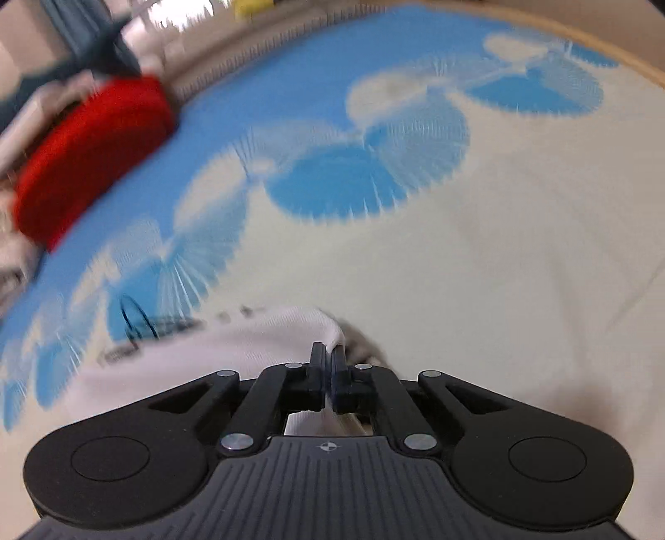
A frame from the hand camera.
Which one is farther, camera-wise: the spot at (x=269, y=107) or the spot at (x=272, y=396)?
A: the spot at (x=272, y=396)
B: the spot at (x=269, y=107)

B

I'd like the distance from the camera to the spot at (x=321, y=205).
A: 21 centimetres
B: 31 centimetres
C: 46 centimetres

B

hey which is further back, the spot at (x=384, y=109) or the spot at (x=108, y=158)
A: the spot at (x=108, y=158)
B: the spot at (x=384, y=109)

A

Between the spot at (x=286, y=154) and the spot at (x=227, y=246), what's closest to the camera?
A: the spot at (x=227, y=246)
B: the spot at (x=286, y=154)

A

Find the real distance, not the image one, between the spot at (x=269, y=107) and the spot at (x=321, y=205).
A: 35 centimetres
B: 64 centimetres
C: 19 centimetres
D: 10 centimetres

A

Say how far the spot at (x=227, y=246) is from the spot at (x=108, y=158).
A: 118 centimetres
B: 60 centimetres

B

